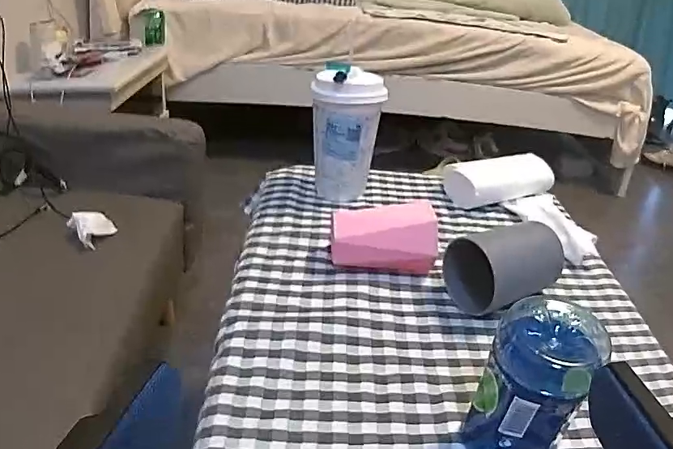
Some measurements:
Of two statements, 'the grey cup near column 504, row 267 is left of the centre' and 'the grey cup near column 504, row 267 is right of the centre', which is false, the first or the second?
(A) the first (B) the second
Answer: A
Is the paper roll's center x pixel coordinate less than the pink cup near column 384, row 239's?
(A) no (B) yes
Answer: A
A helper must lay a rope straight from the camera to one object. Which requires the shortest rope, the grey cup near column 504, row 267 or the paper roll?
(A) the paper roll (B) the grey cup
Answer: B
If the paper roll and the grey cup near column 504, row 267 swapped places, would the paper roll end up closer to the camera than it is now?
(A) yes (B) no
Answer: A
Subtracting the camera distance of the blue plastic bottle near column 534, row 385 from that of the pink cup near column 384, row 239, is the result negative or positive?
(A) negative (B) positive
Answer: B
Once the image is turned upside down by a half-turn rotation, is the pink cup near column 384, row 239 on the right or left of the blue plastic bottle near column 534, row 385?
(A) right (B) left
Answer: A
